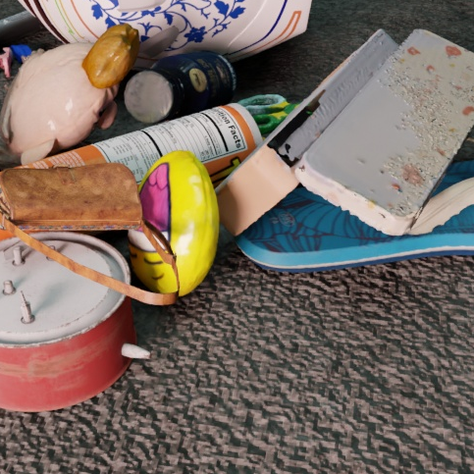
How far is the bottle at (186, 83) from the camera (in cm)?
72.9
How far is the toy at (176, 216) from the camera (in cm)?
56.8
